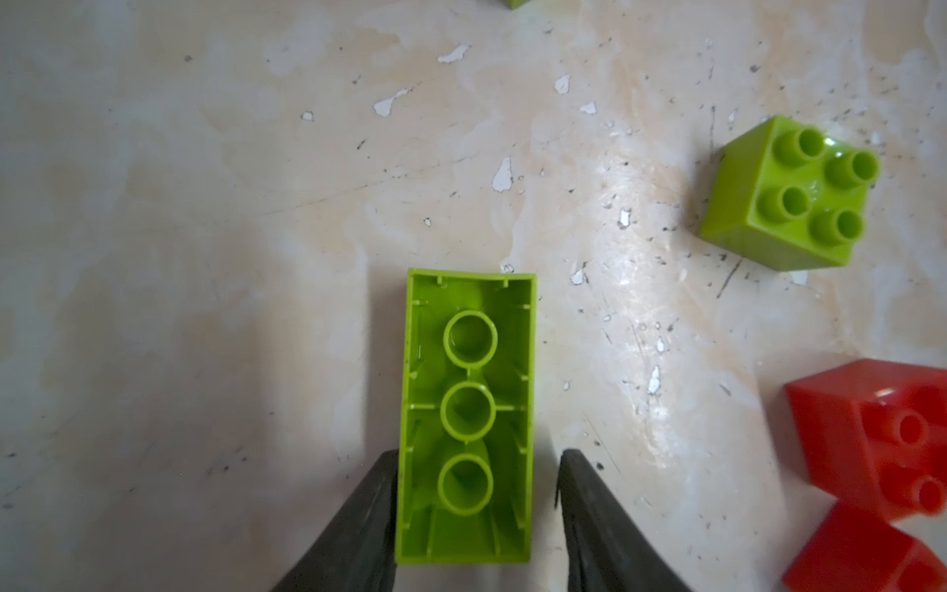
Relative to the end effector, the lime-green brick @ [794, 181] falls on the right.
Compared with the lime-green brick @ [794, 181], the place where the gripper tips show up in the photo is lower.
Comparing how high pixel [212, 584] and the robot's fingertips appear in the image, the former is lower.
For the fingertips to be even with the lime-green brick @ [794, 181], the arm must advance 35 mm.
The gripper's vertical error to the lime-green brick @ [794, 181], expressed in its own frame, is 69 mm up.
